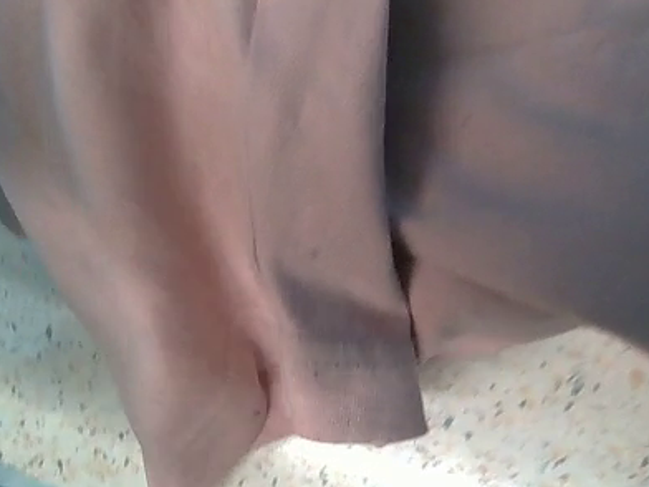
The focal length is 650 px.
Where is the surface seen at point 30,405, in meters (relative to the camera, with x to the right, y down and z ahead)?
(-0.120, 0.066, 0.269)

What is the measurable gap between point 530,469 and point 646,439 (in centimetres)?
3.5

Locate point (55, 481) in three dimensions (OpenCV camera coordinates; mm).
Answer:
(-109, 97, 264)

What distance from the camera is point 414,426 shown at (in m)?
0.173

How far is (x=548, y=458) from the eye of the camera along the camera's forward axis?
186mm

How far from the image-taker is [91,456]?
25.6cm

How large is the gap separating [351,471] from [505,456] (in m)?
0.052

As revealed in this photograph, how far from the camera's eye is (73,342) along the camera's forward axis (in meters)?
0.259

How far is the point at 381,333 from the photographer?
0.173 meters

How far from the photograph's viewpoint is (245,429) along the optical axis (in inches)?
8.57

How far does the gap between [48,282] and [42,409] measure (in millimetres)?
52

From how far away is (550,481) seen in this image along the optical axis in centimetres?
18.6

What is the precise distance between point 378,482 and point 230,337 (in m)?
0.068

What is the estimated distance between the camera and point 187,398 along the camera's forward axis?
0.683ft

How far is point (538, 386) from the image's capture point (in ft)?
0.614

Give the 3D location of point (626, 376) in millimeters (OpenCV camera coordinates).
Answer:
(86, 38, 177)
